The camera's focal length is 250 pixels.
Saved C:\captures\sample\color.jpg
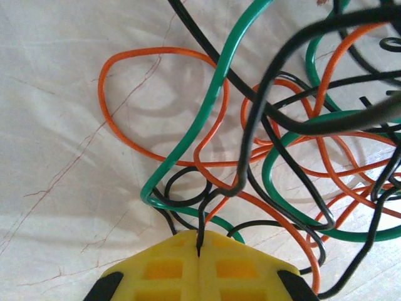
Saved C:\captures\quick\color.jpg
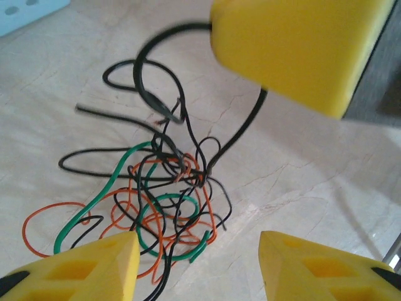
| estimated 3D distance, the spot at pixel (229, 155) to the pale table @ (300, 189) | 86 mm. |
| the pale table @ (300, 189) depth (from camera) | 250 mm. |
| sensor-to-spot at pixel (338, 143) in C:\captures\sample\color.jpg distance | 103 mm. |
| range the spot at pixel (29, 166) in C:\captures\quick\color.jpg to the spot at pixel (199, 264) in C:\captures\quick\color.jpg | 153 mm. |
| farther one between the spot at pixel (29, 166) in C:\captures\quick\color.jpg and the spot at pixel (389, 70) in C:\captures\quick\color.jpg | The spot at pixel (29, 166) in C:\captures\quick\color.jpg. |
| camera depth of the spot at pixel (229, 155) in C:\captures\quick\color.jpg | 229 mm. |
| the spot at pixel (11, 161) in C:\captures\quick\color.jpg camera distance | 174 mm. |
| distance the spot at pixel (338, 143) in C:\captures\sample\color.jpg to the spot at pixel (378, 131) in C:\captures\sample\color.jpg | 15 mm. |
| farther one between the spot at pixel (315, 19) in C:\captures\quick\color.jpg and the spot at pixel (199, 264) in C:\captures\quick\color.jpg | The spot at pixel (199, 264) in C:\captures\quick\color.jpg. |
